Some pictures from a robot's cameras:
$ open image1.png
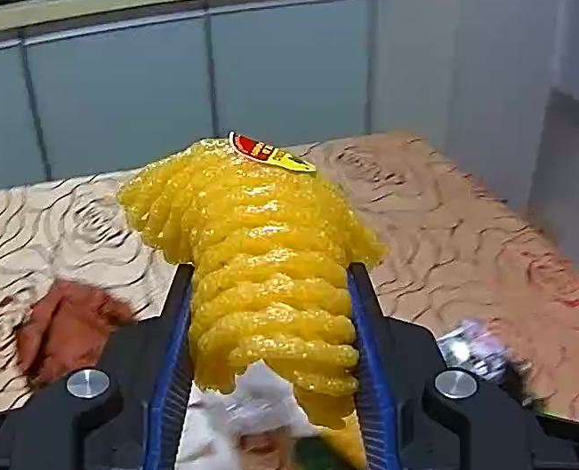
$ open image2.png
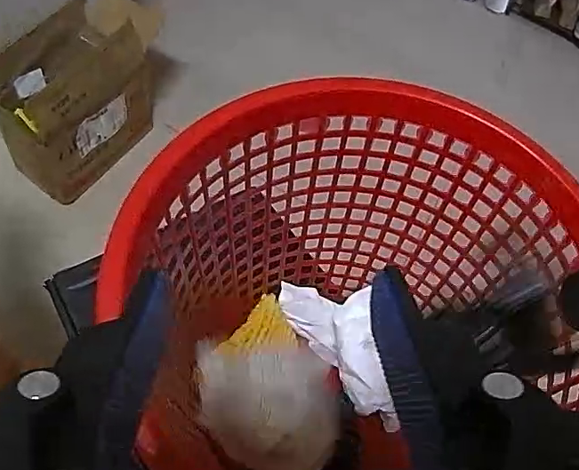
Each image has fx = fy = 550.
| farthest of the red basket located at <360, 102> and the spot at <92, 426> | The red basket located at <360, 102>. |
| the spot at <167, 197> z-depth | 20.4 centimeters. |
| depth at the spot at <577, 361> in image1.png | 31.9 centimeters. |
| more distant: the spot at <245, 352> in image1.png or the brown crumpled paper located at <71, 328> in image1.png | The brown crumpled paper located at <71, 328> in image1.png. |
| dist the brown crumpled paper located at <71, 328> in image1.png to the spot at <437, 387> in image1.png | 26.7 centimeters. |
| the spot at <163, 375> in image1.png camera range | 8.5 centimeters. |
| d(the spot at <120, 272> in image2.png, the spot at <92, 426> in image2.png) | 10.4 centimeters. |
